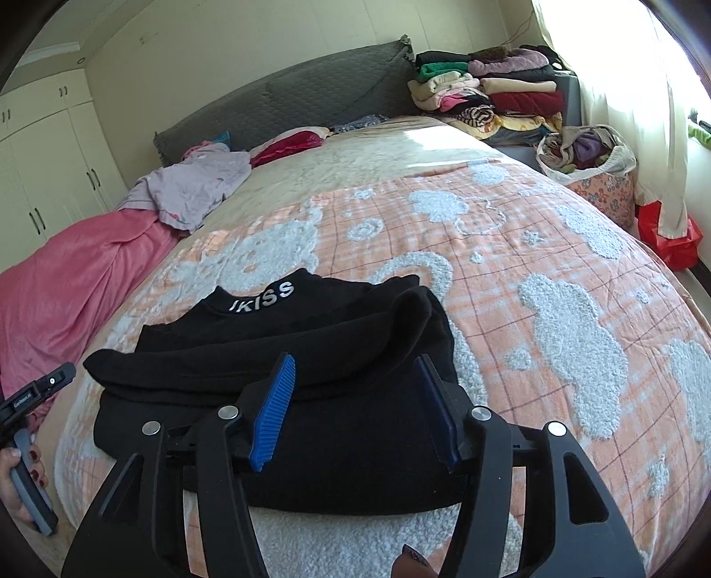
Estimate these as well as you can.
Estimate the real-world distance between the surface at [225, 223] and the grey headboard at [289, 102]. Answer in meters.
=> 1.438 m
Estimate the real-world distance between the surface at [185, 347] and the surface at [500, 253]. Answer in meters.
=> 0.403 m
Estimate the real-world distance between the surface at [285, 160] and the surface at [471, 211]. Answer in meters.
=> 1.150 m
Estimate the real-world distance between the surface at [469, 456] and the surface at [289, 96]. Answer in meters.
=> 2.123 m
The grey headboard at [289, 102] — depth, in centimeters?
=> 157.0 cm
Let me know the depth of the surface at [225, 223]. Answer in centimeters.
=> 71.1 cm
